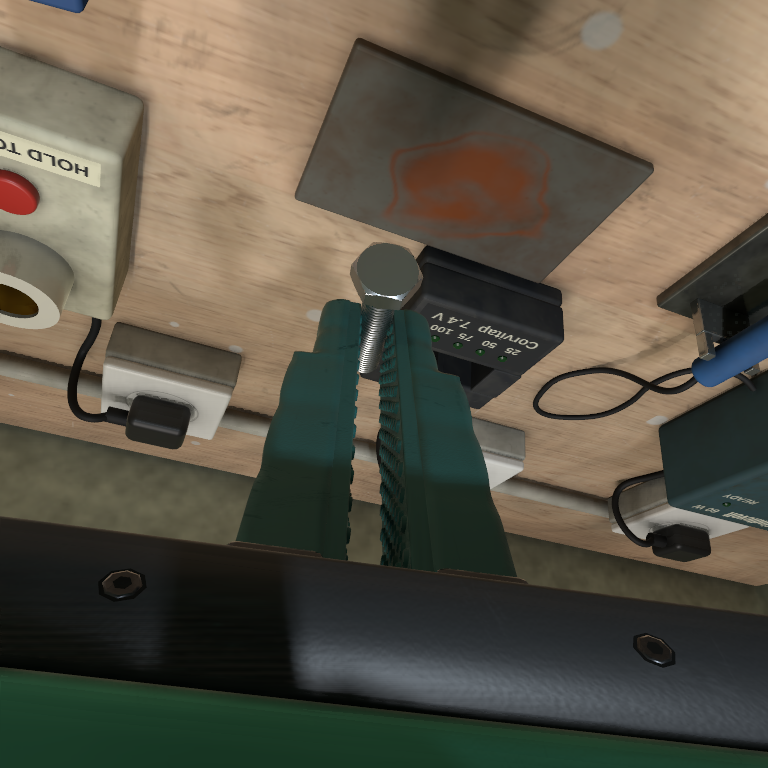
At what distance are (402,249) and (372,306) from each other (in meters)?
0.018

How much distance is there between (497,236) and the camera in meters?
0.332

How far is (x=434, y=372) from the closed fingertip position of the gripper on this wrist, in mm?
50

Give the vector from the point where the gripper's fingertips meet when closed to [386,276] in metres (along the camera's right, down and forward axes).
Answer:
(0.005, -0.015, -0.032)

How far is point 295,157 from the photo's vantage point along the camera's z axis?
1.007 feet

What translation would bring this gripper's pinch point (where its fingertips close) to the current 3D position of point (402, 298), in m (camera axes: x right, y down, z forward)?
(0.009, -0.009, -0.033)

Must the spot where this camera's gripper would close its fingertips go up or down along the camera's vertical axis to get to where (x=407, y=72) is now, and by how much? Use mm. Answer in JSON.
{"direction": "up", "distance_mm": 107}

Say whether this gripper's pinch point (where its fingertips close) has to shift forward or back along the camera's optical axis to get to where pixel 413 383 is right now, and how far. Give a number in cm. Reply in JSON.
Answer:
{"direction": "back", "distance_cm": 5.4}

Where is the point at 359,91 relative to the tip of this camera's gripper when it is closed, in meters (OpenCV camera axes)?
(-0.006, -0.104, 0.059)

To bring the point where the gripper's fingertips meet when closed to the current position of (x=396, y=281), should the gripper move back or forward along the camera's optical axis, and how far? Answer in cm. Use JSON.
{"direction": "back", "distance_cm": 3.2}

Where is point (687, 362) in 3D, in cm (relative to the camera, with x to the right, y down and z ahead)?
(19.5, -1.4, 42.7)

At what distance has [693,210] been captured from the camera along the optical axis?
0.314m

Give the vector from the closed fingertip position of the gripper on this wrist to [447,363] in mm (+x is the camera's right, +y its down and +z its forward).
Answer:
(44, 1, 205)

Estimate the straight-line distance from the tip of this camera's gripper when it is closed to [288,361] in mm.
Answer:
269

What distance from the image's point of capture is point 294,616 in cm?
7.0

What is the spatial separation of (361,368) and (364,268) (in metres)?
0.053

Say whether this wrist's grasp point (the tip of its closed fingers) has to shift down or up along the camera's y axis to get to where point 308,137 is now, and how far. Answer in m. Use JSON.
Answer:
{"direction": "up", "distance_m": 0.097}

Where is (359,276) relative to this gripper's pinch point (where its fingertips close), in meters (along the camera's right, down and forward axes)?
(-0.002, -0.015, -0.033)

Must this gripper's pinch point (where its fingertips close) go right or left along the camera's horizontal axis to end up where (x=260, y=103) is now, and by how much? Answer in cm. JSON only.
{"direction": "left", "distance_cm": 4.8}
